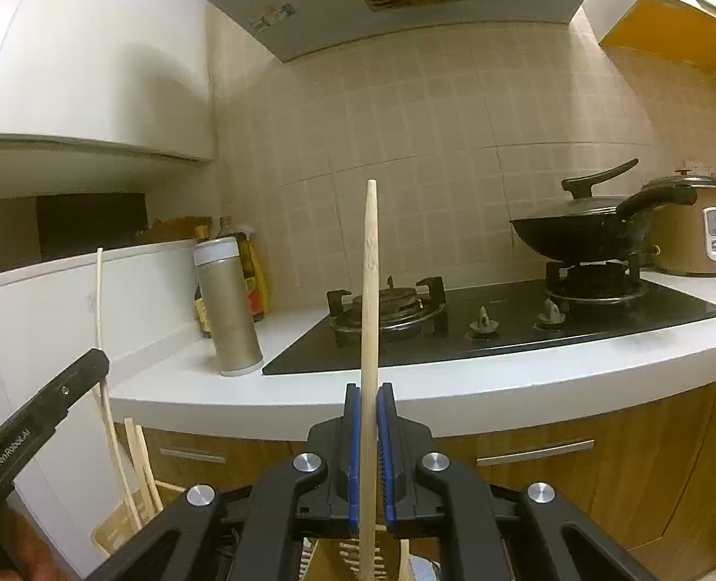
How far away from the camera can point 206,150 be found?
0.904 m

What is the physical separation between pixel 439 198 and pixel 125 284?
0.764 meters

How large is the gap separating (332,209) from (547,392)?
0.744 metres

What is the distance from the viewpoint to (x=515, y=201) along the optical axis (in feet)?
2.601

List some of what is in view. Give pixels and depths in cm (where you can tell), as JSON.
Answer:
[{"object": "white counter", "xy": [482, 381], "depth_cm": 32.7}, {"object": "wok", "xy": [581, 226], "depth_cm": 44.9}, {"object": "steel flask", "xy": [230, 309], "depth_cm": 47.0}, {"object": "single wooden chopstick", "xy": [369, 287]}, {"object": "black gas hob", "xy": [509, 320], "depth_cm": 47.9}, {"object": "rice cooker", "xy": [692, 226]}]

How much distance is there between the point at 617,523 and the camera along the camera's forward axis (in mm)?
310

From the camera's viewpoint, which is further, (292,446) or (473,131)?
(473,131)

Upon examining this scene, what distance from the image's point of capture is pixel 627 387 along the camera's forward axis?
266 millimetres

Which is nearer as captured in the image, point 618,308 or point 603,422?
point 603,422

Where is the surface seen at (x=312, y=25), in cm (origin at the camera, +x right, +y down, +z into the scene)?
(-12.5, -70.9, 69.7)

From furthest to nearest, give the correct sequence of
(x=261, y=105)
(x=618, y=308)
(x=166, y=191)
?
(x=166, y=191) → (x=261, y=105) → (x=618, y=308)

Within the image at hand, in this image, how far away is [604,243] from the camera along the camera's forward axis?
44.5 cm

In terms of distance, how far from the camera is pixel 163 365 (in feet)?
1.950

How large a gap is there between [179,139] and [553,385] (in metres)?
0.990

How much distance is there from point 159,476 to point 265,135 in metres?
0.909

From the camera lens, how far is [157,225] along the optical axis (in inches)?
32.10

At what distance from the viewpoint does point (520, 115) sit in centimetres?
74.6

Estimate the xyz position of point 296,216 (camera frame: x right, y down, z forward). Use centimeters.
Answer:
(-17.2, -20.8, 93.6)
